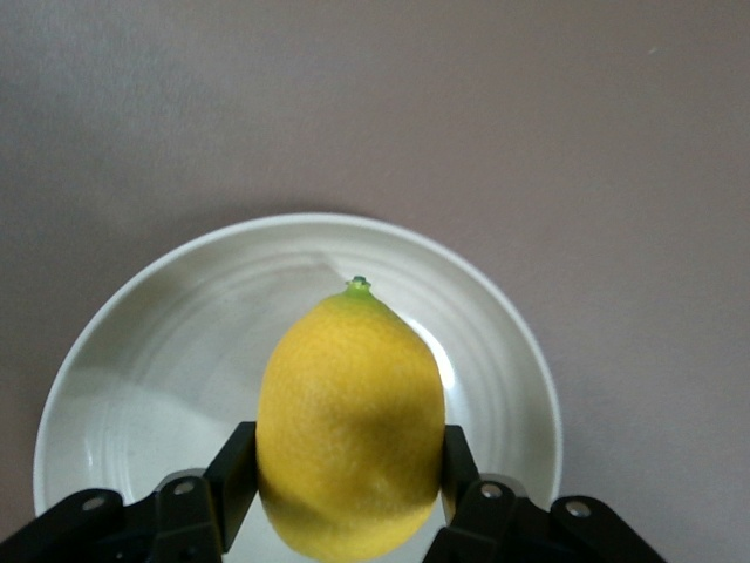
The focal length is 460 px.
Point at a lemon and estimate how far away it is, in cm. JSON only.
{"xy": [349, 431], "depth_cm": 12.6}
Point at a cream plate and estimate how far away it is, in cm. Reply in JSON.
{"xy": [157, 381], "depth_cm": 17.6}
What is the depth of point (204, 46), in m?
0.17
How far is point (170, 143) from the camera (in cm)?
17.7
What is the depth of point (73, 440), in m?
0.16
